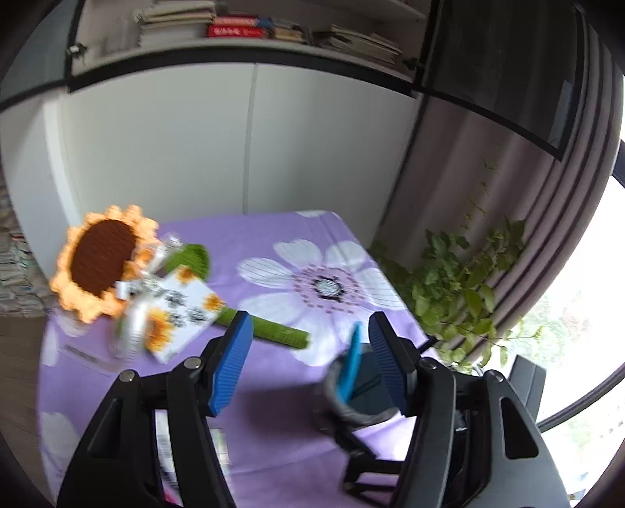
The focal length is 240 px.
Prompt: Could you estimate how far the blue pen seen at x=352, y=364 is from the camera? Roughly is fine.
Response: 0.17 m

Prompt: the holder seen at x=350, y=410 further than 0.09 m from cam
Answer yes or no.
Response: yes

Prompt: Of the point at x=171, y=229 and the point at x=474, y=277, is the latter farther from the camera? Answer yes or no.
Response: yes

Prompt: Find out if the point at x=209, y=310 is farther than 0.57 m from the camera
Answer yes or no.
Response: no

